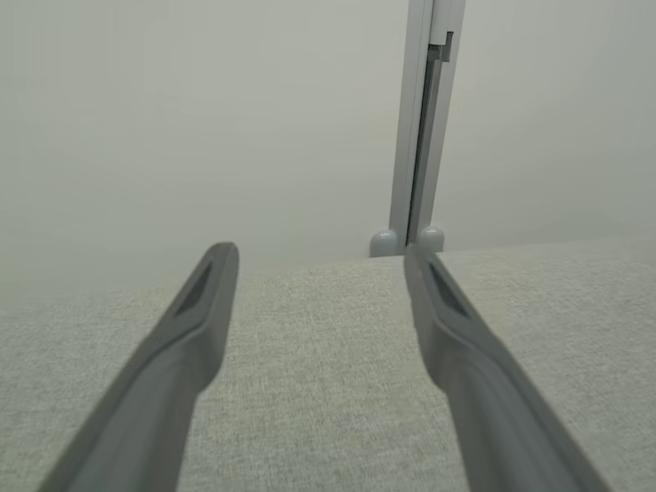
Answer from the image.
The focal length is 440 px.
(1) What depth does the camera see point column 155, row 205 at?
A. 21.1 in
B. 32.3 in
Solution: A
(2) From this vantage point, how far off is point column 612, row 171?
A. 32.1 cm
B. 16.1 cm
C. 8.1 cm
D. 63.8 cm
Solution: D
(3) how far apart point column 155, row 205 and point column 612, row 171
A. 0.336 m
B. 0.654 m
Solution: B
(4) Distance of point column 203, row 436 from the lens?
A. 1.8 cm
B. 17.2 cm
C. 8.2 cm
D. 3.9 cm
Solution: B
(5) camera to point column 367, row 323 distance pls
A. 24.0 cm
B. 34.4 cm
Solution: A
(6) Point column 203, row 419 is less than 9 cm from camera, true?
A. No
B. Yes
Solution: A
